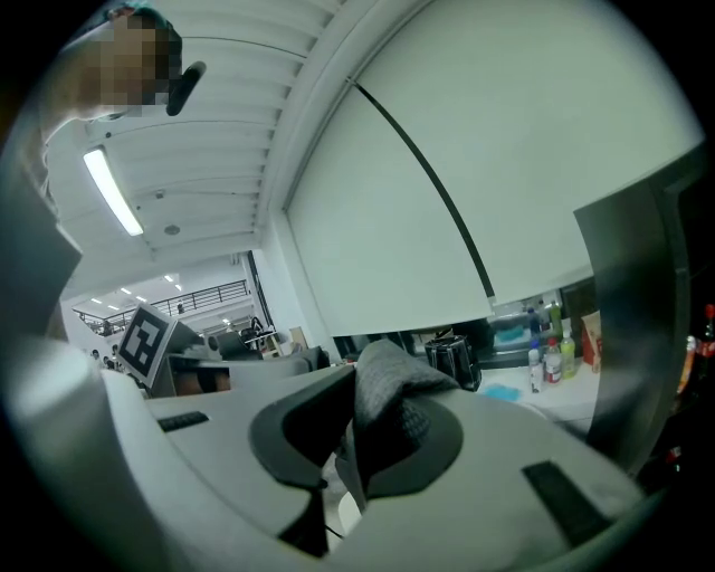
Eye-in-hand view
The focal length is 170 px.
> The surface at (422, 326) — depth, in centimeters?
94.9 centimeters
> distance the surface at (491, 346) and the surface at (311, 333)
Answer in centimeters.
173.8 centimeters
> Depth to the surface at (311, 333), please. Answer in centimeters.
189.3 centimeters
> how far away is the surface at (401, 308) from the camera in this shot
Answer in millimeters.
1043 millimeters
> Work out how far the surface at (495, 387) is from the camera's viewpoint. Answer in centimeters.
60.2 centimeters
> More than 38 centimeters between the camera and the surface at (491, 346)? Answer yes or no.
Yes
